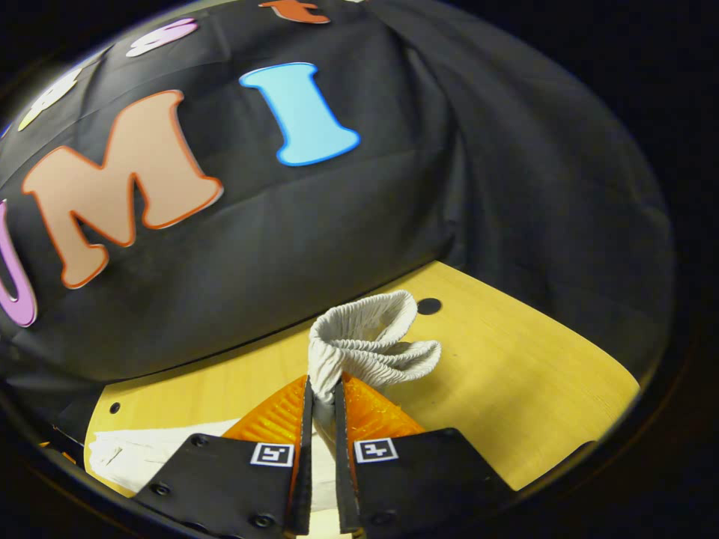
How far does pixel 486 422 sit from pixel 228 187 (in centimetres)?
52.9

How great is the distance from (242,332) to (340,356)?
379 mm

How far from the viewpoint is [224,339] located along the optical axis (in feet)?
1.328

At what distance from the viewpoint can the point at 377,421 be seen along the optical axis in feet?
0.275

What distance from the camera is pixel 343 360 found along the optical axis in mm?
127

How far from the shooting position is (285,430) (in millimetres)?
72

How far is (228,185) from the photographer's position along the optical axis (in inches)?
12.60

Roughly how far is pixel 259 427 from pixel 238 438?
0.037 feet

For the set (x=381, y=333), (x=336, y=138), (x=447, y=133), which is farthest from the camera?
(x=447, y=133)

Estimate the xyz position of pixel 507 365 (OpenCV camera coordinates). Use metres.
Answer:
(0.222, 0.151, 0.273)

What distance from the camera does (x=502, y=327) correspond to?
0.345 m

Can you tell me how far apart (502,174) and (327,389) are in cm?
72.1

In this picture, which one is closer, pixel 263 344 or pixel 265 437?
pixel 265 437

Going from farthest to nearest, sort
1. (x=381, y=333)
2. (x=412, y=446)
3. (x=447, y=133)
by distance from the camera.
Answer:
(x=447, y=133) > (x=381, y=333) > (x=412, y=446)

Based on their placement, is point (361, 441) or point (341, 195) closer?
point (361, 441)

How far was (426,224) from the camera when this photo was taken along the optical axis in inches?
21.91

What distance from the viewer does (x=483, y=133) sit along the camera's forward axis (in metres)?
0.516

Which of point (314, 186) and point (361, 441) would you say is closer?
point (361, 441)

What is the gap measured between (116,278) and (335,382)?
0.458 metres

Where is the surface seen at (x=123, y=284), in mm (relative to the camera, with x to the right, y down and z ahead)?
(-430, 29, 278)

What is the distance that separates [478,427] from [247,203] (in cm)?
49.4

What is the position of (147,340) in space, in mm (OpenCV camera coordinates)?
(-425, 169, 326)

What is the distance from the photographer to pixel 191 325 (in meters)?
0.364
